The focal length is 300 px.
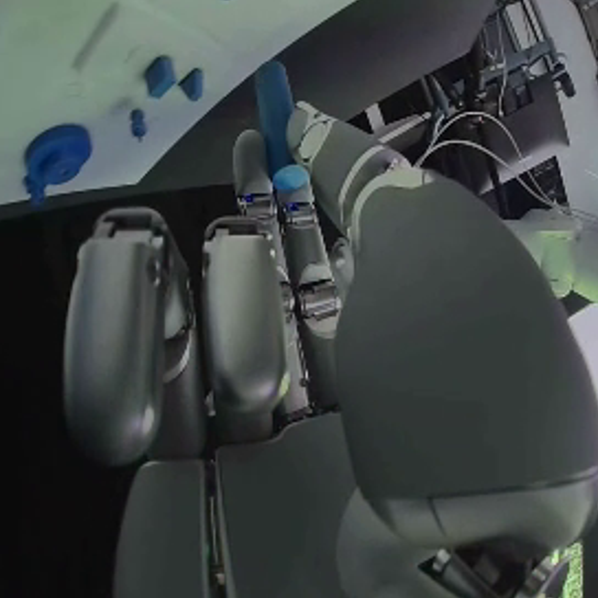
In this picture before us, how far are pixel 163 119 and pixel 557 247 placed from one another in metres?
0.551

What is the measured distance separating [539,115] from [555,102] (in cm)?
10.4

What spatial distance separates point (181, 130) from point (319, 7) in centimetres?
19.7

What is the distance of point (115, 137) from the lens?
25.1cm

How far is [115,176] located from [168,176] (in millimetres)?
117

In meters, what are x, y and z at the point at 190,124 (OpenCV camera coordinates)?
(-0.134, -0.157, 0.315)

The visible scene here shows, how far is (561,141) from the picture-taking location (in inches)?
38.85

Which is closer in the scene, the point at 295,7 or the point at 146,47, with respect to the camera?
the point at 146,47

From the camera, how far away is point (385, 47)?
348mm

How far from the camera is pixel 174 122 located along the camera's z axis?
293 millimetres

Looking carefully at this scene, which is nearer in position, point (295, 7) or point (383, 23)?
point (295, 7)

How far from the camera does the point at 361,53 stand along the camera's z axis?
34.0cm

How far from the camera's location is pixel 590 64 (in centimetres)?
155.9

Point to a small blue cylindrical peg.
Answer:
[275, 106]

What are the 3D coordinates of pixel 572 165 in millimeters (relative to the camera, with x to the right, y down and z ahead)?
(2813, -1028, 2036)

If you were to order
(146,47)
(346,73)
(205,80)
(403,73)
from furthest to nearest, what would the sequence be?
(403,73)
(346,73)
(205,80)
(146,47)

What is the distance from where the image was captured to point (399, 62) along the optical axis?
0.423 m

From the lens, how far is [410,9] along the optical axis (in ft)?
0.875
